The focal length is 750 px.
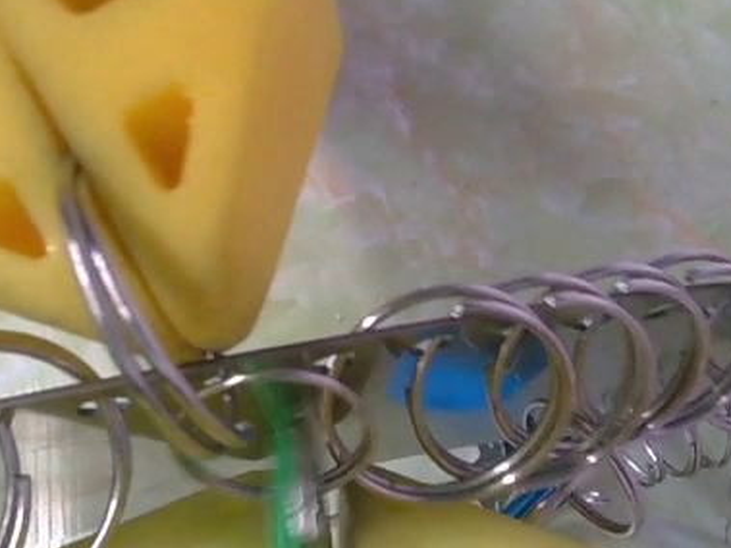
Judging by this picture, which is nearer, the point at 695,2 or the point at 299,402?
the point at 299,402

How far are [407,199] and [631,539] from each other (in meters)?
0.116

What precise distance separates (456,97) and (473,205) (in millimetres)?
46

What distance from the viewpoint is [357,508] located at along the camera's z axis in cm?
8.1

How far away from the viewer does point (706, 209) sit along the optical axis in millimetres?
244

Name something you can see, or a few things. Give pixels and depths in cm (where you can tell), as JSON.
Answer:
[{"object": "green-tagged key", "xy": [290, 491], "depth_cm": 7.7}, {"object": "keyring", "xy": [189, 406]}, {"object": "split ring", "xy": [91, 267]}]

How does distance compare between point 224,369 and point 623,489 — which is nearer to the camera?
point 224,369

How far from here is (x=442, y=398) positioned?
0.309ft

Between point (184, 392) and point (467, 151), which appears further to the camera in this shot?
point (467, 151)

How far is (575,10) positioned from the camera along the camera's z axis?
0.941 feet

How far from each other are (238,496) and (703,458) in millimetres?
160

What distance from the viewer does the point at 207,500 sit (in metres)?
0.082

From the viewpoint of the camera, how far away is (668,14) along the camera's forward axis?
0.285 meters

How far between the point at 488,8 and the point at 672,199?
0.103m

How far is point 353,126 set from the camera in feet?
0.864

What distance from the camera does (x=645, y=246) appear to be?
238 millimetres

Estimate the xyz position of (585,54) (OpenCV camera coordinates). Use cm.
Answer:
(8.0, -8.0, 27.6)

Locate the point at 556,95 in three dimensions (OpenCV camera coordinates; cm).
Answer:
(6.7, -6.3, 26.7)
